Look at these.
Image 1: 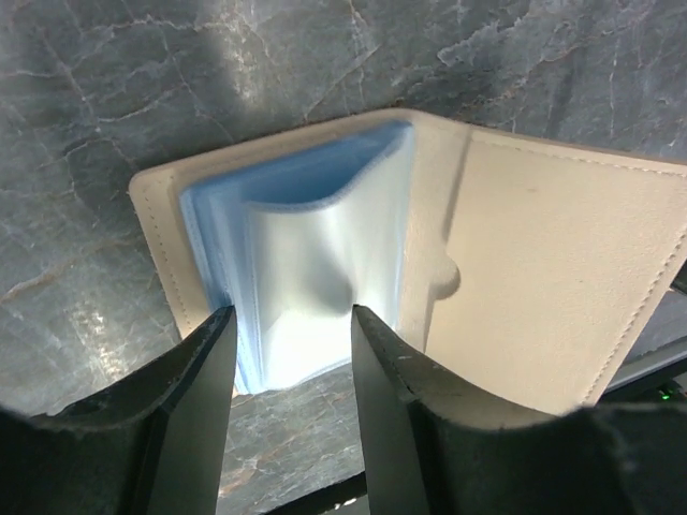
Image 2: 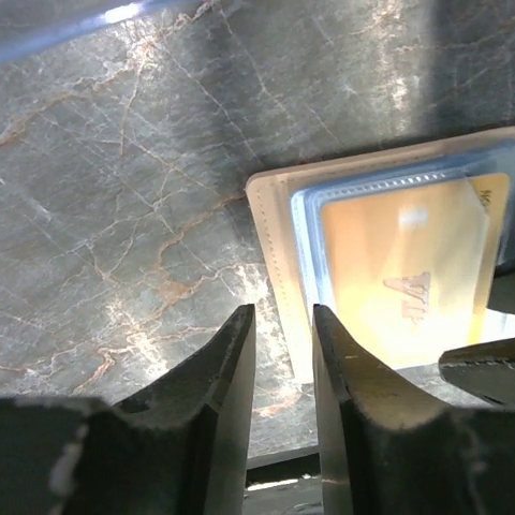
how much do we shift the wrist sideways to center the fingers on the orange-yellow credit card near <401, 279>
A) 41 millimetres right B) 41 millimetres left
A)
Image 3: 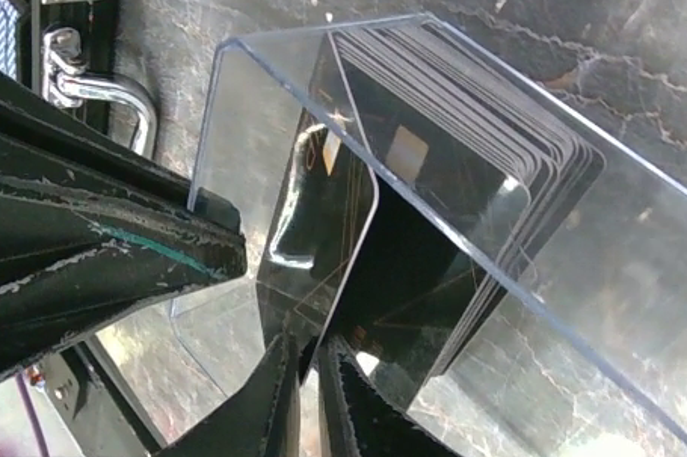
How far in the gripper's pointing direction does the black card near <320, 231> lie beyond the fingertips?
18 millimetres.
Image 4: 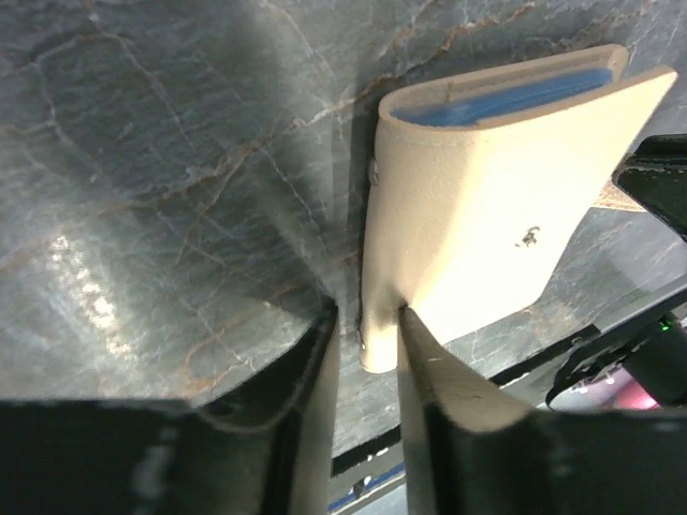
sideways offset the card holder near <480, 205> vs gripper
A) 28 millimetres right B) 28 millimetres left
A)
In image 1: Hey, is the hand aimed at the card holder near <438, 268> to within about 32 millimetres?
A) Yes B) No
B)
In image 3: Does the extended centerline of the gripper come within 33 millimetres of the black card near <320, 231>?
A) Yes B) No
A)
